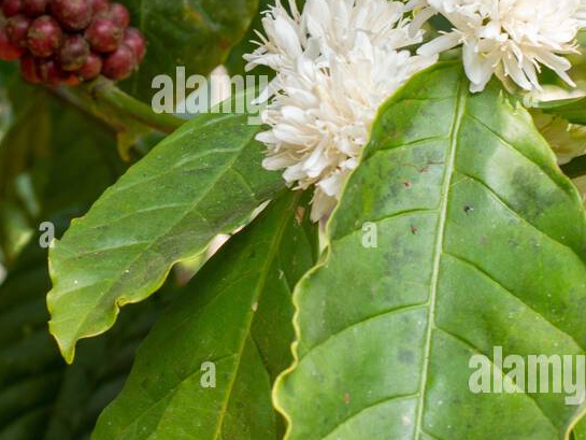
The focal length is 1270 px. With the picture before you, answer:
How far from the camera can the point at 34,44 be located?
0.67 m

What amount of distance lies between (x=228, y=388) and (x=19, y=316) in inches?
18.7

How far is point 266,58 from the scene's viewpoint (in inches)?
23.2

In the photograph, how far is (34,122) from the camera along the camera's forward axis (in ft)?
4.18

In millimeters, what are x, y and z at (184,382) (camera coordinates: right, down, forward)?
(-47, 70, 550)

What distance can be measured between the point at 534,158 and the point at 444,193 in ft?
0.14

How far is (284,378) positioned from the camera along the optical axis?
0.47m

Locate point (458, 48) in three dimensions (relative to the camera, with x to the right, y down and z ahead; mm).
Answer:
(72, -75, 555)

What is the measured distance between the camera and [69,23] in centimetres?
68

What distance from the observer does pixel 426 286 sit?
19.5 inches

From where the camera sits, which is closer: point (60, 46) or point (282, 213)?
point (282, 213)

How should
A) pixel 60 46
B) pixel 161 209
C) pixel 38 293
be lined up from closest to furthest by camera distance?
1. pixel 161 209
2. pixel 60 46
3. pixel 38 293

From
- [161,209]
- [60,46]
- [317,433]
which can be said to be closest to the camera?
[317,433]

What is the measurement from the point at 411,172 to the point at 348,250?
43mm

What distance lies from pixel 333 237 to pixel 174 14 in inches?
11.7

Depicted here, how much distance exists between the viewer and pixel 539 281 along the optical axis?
50 cm

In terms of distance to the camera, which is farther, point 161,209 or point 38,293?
point 38,293

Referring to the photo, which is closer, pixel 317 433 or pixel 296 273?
pixel 317 433

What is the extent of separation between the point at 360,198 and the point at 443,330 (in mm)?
61

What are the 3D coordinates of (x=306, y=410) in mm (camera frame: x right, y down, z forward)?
(5, 69, 467)

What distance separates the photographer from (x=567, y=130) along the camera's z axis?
2.00 ft

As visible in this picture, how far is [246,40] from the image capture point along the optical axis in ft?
2.96

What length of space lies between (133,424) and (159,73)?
10.2 inches
